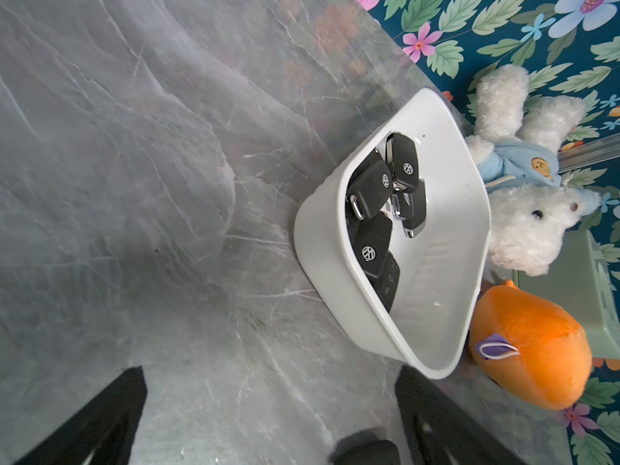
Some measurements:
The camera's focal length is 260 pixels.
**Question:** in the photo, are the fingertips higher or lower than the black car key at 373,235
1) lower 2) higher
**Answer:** 1)

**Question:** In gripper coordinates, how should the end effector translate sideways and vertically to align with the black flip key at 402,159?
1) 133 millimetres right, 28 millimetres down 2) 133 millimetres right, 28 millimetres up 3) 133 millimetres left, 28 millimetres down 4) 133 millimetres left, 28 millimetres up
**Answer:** 2)

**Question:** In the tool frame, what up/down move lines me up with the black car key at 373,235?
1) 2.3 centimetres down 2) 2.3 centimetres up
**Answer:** 1)

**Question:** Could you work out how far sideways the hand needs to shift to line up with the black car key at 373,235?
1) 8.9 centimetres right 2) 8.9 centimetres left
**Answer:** 1)

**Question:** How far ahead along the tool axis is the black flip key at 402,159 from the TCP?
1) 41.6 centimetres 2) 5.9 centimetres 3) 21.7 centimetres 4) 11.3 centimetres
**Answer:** 3)

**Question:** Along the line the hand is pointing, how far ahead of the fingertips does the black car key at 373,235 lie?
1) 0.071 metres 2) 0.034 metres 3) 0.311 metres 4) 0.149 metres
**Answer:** 4)

